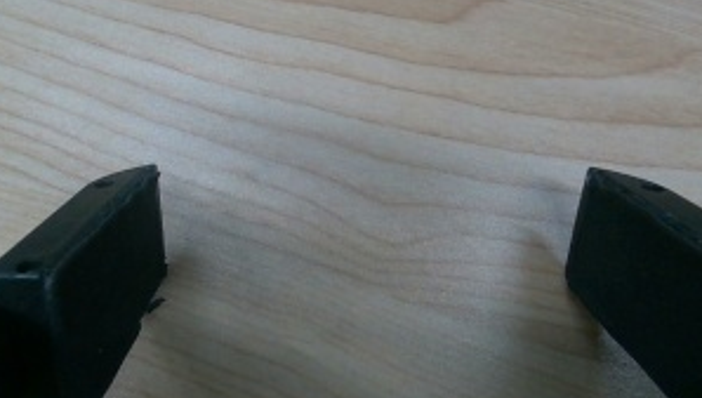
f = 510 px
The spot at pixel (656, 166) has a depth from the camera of 12.1 cm.
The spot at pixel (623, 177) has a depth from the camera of 8.9 cm.
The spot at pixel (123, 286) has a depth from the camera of 7.4 cm.
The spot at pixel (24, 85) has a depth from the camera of 11.9 cm.
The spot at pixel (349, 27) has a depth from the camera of 13.3 cm.
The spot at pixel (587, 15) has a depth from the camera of 13.9 cm.
